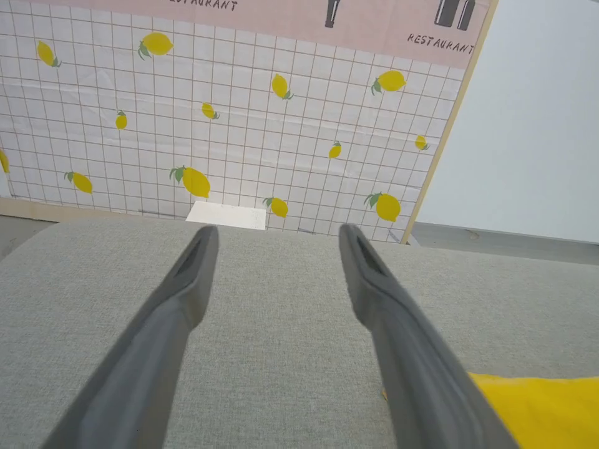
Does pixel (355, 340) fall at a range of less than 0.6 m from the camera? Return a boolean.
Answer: true
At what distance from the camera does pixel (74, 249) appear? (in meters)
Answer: 0.329
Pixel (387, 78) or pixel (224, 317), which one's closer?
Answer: pixel (224, 317)
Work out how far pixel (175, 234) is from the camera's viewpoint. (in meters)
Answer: 0.384
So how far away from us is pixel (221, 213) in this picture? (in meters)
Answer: 0.882
